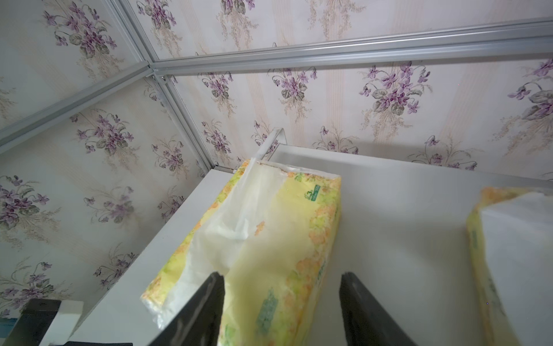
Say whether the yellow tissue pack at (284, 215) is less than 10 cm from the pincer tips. Yes
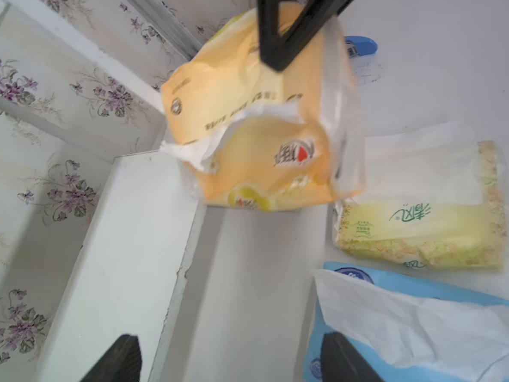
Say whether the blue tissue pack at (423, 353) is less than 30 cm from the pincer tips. Yes
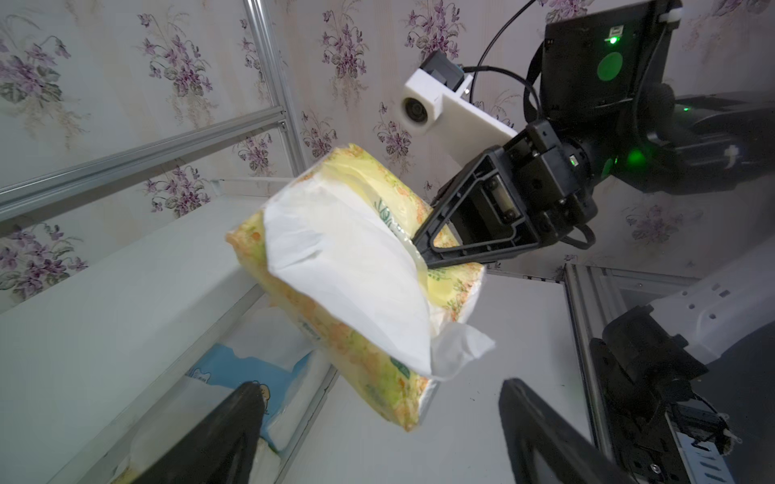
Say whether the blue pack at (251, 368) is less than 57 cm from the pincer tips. Yes
